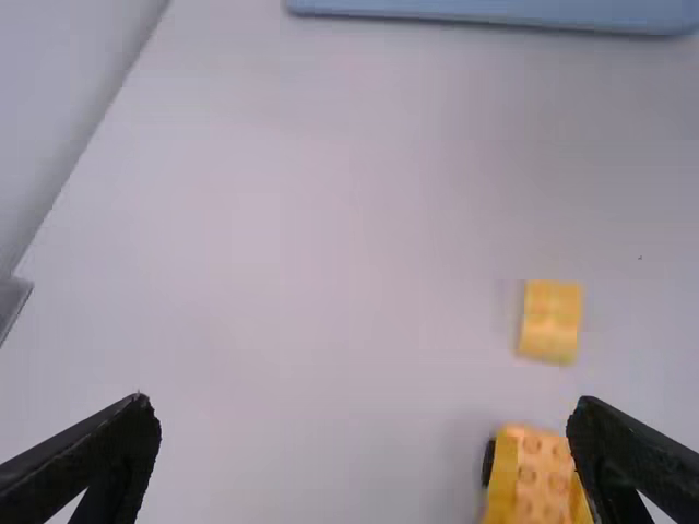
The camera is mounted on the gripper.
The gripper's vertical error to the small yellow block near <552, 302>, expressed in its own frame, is 62 mm down.
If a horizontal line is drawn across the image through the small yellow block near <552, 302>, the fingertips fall below it.
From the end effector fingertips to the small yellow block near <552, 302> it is 203 mm.
